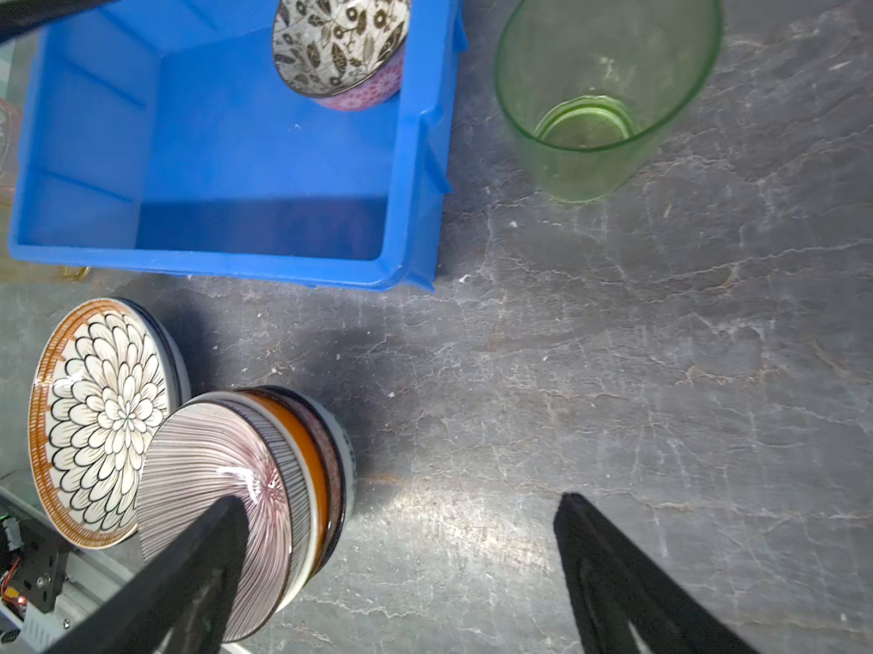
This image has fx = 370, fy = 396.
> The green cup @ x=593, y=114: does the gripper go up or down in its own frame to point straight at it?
Up.
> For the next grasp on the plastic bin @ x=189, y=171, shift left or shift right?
Left.
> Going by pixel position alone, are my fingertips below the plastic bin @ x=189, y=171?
Yes.
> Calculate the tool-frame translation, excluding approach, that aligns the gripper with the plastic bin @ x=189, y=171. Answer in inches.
8.1 in to the left / 1.6 in up.
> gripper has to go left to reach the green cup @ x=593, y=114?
No.
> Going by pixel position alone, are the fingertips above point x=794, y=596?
Yes.
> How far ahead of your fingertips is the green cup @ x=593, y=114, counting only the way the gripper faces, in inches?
Approximately 7.7 in.
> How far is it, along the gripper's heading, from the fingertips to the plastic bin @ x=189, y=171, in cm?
Approximately 32.7 cm.
